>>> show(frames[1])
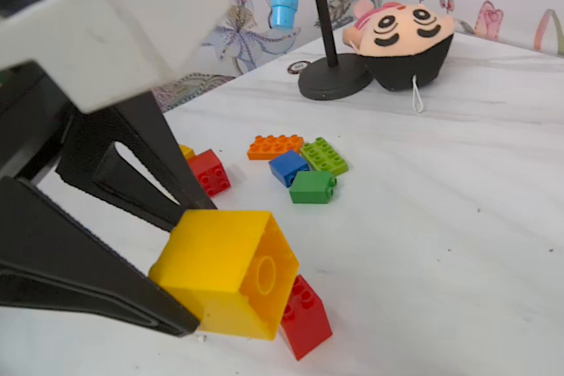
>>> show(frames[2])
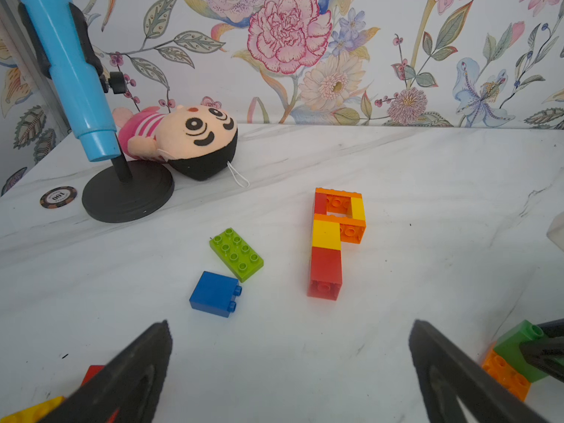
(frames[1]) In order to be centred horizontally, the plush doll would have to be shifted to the left.
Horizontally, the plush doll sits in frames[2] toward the left.
